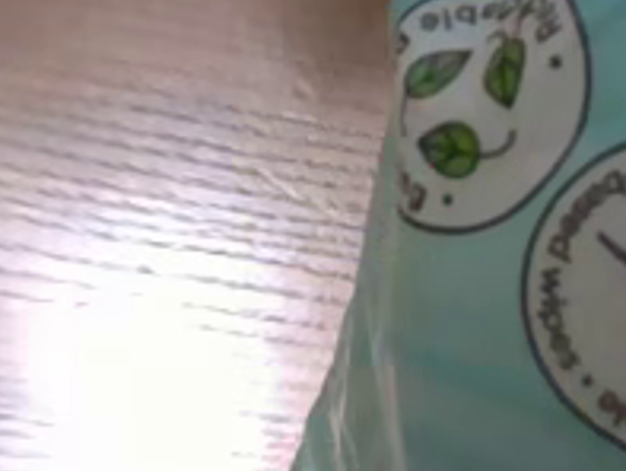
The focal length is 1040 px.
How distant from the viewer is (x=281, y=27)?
0.587 ft

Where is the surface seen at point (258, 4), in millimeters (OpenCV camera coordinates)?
(-9, -39, 177)

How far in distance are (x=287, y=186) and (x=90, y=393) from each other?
5.8cm

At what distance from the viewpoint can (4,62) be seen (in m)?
0.180

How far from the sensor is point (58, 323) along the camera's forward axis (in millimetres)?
202

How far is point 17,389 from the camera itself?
207 millimetres

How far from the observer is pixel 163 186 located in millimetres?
191

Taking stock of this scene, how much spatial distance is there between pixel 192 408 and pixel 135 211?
0.143 feet

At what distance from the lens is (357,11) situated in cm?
17.8

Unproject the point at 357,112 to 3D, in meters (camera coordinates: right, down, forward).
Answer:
(0.008, -0.022, 0.185)

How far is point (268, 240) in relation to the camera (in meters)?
0.196

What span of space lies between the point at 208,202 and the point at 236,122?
0.016 metres

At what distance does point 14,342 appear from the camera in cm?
20.3

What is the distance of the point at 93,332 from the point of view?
20.3 centimetres

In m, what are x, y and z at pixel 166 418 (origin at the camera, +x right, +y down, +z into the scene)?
(-0.028, 0.036, 0.212)
